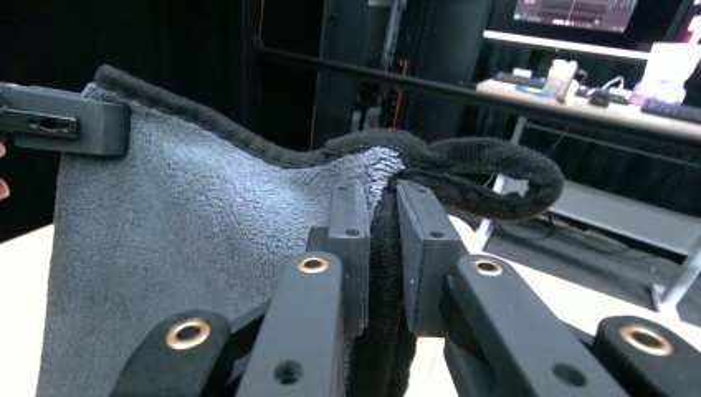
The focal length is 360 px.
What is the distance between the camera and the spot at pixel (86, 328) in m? 0.17
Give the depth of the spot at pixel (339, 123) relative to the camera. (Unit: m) 1.60
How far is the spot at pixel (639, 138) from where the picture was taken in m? 0.87
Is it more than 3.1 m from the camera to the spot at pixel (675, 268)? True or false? false
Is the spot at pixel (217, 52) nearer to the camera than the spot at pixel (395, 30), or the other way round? spot at pixel (217, 52)
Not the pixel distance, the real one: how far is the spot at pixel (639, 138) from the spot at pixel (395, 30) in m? 1.38
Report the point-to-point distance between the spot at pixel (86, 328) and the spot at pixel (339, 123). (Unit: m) 1.48
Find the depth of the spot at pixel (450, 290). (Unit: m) 0.07
